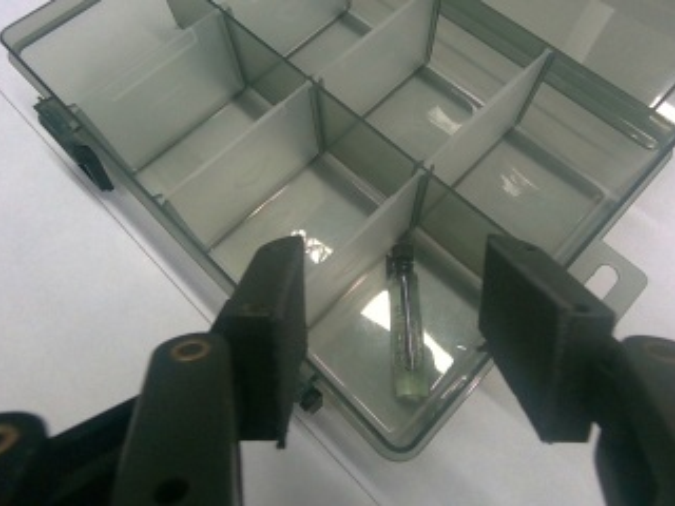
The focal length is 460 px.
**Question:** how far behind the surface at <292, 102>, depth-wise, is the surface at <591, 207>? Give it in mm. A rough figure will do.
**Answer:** 23 mm.

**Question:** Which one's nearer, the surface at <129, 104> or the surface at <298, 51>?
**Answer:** The surface at <129, 104>.

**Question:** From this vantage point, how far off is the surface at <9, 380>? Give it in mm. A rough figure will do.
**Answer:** 162 mm.

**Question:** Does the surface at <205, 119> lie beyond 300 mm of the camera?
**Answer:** No.

